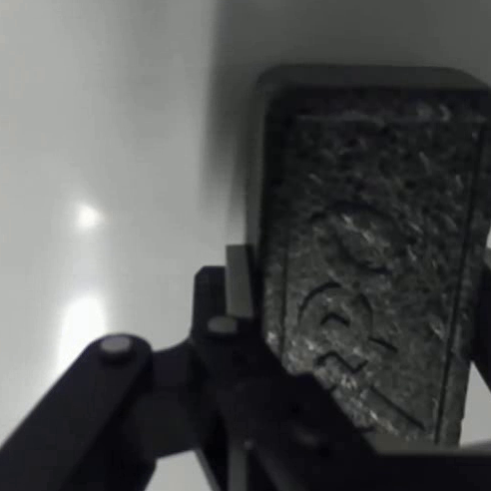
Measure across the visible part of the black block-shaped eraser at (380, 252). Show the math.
Actual span ≈ 4.8 cm
Edges: (257, 231), (479, 269)
Apparent span = √((479 - 257)² + (269 - 231)²) = 225 px
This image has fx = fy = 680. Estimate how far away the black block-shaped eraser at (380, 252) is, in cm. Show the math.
Depth = focal length × actual span / apparent span = 680 × 4.8 / 225 = 14.5 cm
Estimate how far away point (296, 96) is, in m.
0.134
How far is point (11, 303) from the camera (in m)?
0.183
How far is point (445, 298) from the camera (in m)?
0.146
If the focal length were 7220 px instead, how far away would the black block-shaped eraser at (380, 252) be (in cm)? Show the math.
Depth = focal length × actual span / apparent span = 7220 × 4.8 / 225 = 154.0 cm
